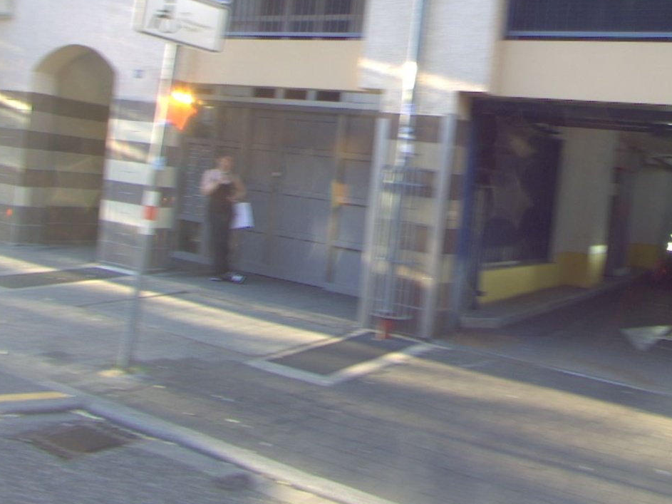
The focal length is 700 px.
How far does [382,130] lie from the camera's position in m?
8.54

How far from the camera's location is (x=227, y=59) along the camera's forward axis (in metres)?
7.33

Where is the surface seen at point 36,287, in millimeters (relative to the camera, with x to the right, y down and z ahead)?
(-3064, 342, 8094)

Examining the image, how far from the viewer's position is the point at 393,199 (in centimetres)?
667

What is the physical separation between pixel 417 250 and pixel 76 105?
262 inches

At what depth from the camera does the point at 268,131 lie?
9.78m

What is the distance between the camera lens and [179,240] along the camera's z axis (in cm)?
1079

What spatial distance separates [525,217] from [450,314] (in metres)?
3.05

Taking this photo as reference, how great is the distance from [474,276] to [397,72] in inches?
91.4

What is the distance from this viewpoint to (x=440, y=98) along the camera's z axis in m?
6.53

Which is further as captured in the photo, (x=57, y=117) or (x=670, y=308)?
(x=57, y=117)

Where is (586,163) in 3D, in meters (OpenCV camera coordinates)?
(3.87, -1.30, 10.36)

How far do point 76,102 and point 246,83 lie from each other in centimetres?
404

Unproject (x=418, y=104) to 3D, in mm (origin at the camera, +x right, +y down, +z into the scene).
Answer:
(791, -1359, 6656)

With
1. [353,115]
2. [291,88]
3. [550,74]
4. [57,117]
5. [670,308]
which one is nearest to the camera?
[550,74]

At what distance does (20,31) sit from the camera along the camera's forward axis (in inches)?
410

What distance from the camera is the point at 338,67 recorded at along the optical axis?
743cm

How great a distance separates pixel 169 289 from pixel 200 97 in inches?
211

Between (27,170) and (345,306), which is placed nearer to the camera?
(345,306)

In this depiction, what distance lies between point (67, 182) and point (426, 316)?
267 inches

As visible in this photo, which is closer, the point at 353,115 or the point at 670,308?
the point at 353,115

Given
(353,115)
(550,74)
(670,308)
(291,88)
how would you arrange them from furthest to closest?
(670,308) → (353,115) → (291,88) → (550,74)

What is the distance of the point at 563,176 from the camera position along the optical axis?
398 inches
